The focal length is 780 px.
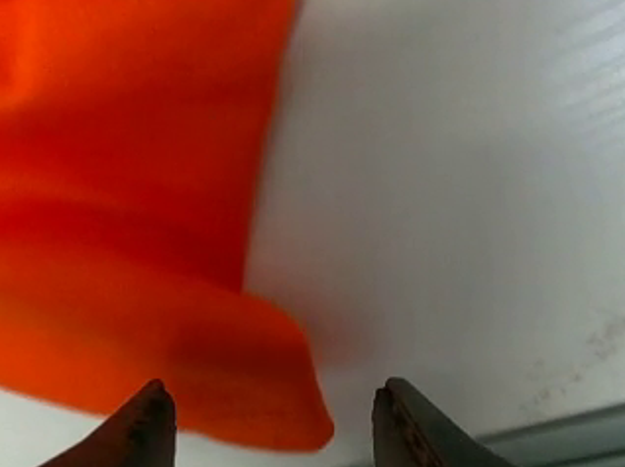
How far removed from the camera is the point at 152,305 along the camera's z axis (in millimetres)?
148

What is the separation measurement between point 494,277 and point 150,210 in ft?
0.22

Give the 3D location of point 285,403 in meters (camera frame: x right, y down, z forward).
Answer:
(-0.006, 0.036, 0.161)

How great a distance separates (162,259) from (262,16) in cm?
5.2

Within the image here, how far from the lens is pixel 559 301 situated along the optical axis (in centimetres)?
14.9

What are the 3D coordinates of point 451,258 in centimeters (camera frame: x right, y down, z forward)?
(2.6, 0.5, 14.9)

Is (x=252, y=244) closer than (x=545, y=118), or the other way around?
(x=545, y=118)

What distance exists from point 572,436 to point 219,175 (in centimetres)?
9.5

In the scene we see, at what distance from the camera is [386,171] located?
0.14 m

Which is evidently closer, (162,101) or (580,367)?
(162,101)

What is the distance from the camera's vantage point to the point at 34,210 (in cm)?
14.1

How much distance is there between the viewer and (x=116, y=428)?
112mm

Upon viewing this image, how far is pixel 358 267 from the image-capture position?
15.4cm

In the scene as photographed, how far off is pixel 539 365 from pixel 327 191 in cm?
5.7

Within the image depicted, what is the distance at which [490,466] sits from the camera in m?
0.10

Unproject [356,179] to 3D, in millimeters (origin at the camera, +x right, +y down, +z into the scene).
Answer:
(8, -10, 144)

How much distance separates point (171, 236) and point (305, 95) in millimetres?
38

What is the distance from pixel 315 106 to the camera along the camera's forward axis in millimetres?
138

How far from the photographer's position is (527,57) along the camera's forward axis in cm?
12.7

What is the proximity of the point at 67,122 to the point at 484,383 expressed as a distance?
99 mm

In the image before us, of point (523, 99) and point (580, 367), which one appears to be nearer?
point (523, 99)
